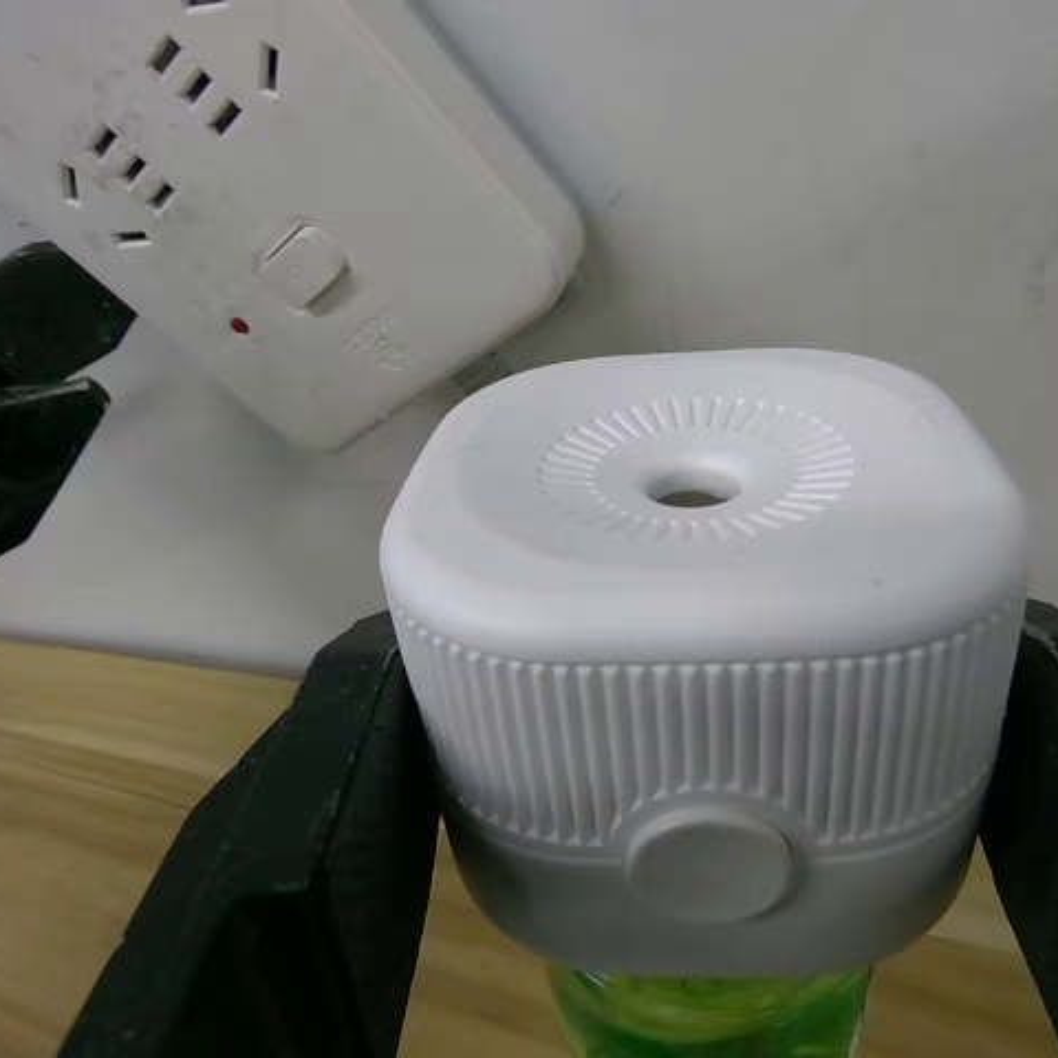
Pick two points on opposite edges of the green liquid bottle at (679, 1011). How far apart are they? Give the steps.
True span ≈ 3.4 cm
Edge pixels: (560, 1011), (865, 1011)
Span in the image = 865 - 560 = 305 px
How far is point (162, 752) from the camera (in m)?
0.41
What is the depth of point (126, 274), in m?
0.17
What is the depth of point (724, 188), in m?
0.17
